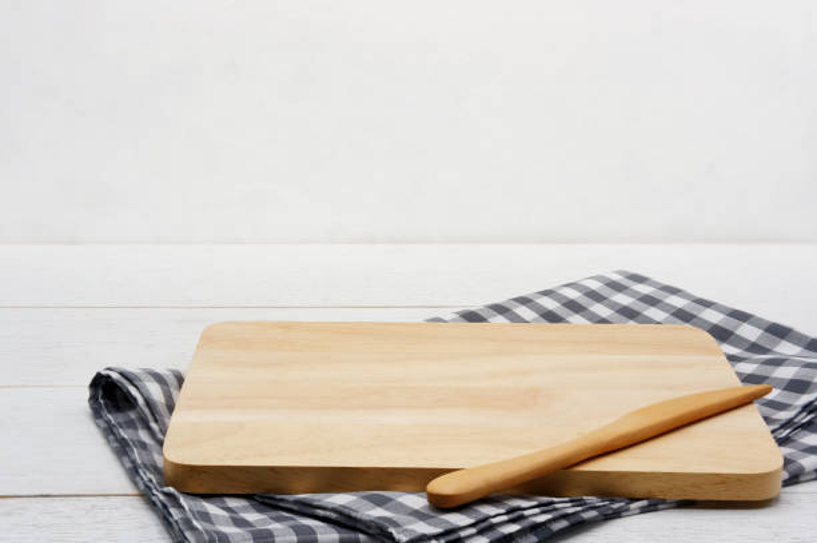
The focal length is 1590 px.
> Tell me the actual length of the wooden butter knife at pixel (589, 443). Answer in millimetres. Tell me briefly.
It's 172 millimeters long.
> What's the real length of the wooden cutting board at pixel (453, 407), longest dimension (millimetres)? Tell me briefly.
Looks like 302 millimeters.
